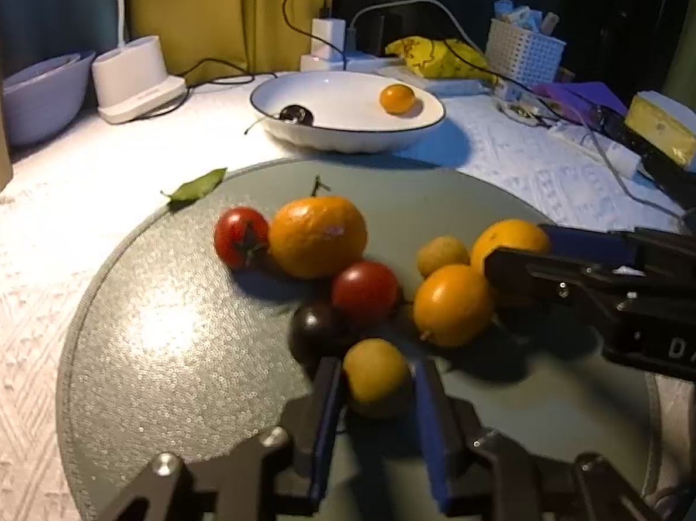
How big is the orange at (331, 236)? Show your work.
Physical span ≈ 4.3 cm
Opposite edges: (268, 240), (367, 234)
Span in the image = √((367 - 268)² + (240 - 234)²) = 99 px
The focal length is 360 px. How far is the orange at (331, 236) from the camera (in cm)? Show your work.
Depth = focal length × physical span / span in the image = 360 × 4.3 / 99 = 15.6 cm
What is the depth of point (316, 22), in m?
0.38
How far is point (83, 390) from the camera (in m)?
0.11
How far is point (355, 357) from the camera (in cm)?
12.1
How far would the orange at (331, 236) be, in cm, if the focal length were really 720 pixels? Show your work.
Depth = focal length × physical span / span in the image = 720 × 4.3 / 99 = 31.3 cm
